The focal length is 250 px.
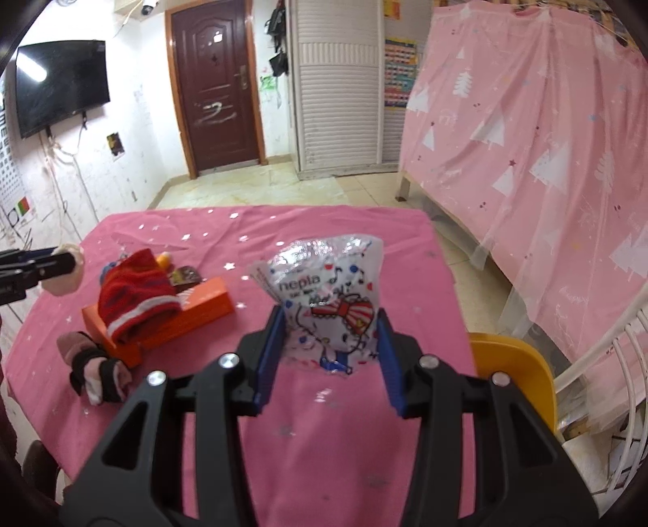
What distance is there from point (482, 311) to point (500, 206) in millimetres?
516

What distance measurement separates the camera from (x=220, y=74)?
186.9 centimetres

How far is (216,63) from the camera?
1769mm

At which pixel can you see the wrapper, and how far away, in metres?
(328,307), 0.107 metres

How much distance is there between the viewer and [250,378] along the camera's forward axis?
0.228ft

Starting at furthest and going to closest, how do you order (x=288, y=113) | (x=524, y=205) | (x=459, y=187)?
(x=288, y=113)
(x=459, y=187)
(x=524, y=205)

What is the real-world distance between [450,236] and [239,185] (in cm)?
184.6

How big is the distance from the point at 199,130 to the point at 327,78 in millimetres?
1482

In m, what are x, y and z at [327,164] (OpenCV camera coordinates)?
(-0.019, -0.819, 2.156)

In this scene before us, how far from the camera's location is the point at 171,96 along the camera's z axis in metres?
1.80

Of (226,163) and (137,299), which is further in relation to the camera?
(226,163)

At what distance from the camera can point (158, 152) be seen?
2102 mm

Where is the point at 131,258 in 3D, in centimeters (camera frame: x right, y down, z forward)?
(-17.0, 0.3, 16.6)

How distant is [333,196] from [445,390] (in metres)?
1.94

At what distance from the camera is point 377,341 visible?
10.6 centimetres

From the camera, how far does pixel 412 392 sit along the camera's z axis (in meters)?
0.07

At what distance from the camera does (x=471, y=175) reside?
109.0 cm

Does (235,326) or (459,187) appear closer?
(235,326)
